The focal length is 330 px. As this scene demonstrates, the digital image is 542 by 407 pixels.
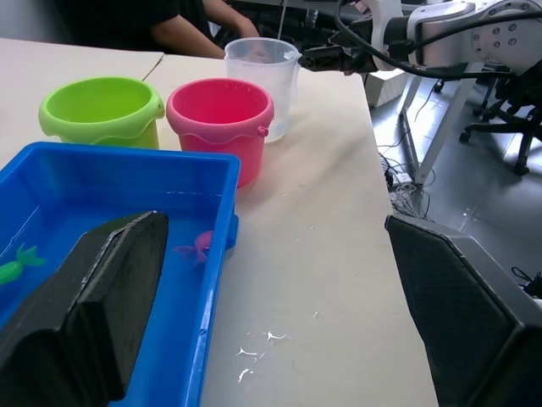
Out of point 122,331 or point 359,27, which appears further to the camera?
point 359,27

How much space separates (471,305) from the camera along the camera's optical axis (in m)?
0.06

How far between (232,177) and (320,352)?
0.15 metres

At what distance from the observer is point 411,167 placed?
1563 mm

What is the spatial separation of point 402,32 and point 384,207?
0.19m

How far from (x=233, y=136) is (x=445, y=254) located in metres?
0.27

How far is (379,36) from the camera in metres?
0.37

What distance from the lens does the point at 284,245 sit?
32.1 centimetres

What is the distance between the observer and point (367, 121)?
1.684ft

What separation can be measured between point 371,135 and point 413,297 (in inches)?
17.12

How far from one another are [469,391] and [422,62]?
1.231 ft

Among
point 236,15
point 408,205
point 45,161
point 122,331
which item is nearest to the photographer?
point 122,331

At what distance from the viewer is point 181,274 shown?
0.28m

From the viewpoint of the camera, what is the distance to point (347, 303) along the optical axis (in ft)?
0.91

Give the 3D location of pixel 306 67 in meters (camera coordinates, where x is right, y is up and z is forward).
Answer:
(0.048, 0.182, 0.441)

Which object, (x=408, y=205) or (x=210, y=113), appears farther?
(x=408, y=205)

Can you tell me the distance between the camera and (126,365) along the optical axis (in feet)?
0.22

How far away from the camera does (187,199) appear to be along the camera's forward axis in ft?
1.02

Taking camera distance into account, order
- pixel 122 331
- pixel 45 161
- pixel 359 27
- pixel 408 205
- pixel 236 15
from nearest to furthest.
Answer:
pixel 122 331
pixel 45 161
pixel 359 27
pixel 236 15
pixel 408 205

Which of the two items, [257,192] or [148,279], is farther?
[257,192]

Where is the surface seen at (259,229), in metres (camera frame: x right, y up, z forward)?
(-0.011, -0.026, 0.333)

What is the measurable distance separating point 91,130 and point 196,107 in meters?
0.12

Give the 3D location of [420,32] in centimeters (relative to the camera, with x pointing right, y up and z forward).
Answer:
(15.7, 17.9, 34.3)
